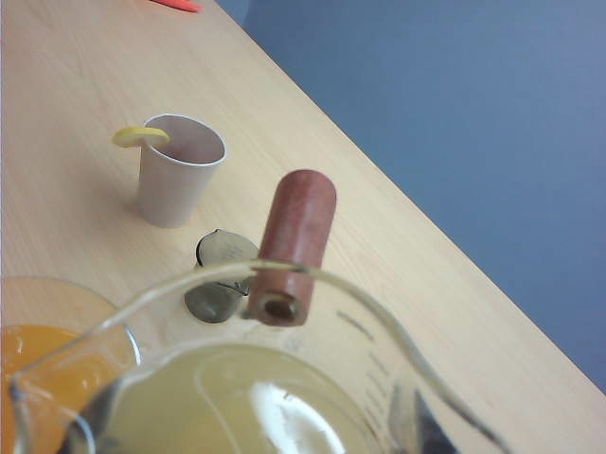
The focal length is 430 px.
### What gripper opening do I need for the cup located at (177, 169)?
approx. 6 cm

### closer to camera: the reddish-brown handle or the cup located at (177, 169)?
the reddish-brown handle

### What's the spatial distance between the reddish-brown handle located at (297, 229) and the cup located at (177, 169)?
approx. 30 cm

